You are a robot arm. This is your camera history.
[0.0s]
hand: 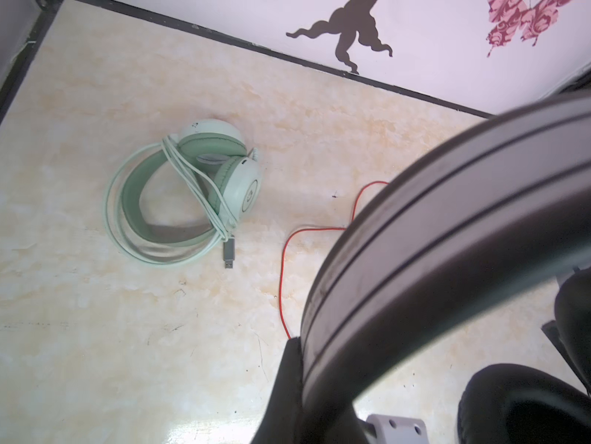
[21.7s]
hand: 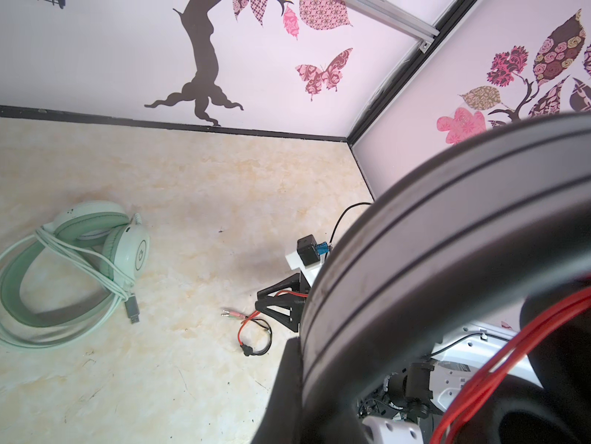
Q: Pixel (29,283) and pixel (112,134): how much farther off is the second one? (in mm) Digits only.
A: 163
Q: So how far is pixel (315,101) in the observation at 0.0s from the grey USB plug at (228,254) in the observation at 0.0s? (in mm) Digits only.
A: 356
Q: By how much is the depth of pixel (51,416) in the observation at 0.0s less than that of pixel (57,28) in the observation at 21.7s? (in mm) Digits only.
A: 139
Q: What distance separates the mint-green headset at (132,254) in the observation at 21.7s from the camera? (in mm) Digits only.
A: 427
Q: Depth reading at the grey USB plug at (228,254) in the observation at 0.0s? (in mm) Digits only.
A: 406
